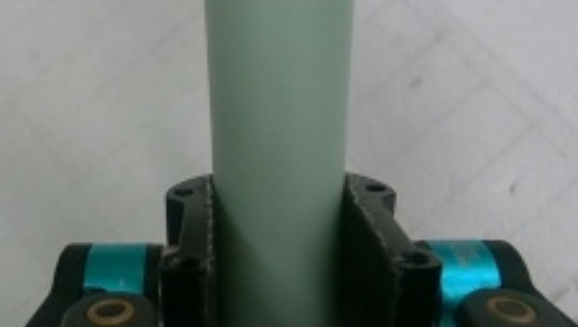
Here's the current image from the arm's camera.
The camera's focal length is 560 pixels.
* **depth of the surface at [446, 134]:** 17 cm
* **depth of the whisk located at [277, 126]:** 8 cm
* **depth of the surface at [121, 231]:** 17 cm
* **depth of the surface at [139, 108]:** 17 cm
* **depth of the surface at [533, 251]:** 17 cm
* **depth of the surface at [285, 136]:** 8 cm
